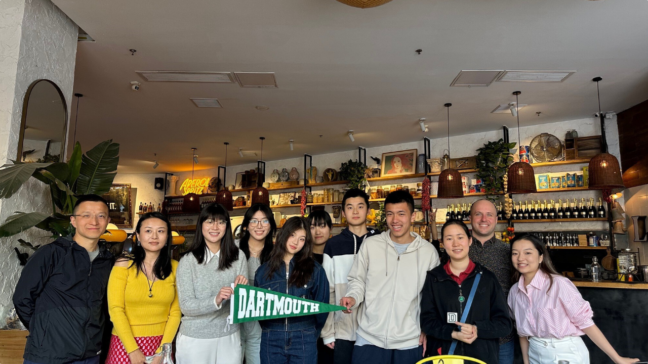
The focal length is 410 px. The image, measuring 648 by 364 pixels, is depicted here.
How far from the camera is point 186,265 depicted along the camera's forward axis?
2.58m

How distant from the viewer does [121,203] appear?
39.4 feet

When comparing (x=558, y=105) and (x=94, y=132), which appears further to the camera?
(x=94, y=132)

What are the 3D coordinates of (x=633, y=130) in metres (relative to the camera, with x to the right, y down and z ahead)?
(4.60, -0.77, 6.05)

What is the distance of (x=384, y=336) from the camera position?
256cm

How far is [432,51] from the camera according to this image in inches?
172

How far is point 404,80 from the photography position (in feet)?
16.8

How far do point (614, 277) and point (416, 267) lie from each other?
3470mm

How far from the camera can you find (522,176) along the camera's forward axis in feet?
19.2

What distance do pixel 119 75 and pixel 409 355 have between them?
183 inches

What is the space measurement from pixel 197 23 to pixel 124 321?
8.97 feet

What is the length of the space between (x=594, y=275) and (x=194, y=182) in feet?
31.4

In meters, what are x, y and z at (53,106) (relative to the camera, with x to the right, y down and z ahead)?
(-2.41, -0.68, 3.63)

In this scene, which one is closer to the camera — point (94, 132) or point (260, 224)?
point (260, 224)

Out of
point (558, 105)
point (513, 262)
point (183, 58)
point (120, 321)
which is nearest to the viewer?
point (120, 321)

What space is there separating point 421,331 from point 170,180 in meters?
10.6

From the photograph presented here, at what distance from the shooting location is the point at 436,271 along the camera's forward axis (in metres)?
2.58

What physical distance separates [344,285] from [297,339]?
2.09 feet

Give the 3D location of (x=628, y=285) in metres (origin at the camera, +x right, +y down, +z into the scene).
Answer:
(3.04, 1.03, 4.05)

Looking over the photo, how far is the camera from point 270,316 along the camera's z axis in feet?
7.82

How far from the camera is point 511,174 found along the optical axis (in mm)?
5984

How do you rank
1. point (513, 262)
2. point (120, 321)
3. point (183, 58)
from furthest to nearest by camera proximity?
point (183, 58) > point (513, 262) > point (120, 321)

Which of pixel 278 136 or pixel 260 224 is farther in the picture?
pixel 278 136
